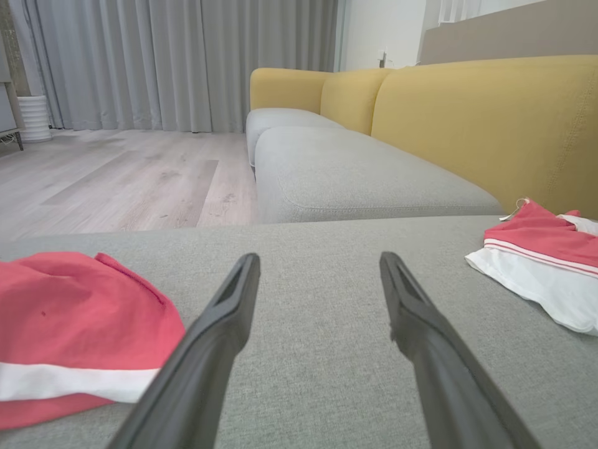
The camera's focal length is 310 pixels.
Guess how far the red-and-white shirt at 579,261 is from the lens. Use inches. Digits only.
12.4

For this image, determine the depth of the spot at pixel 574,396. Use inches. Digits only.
7.2

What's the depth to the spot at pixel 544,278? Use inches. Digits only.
11.8

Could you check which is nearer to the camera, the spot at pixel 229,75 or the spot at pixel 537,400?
spot at pixel 537,400

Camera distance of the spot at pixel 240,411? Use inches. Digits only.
6.9

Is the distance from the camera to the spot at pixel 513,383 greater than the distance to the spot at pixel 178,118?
No.

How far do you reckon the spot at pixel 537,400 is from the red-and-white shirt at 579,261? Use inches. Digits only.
8.7

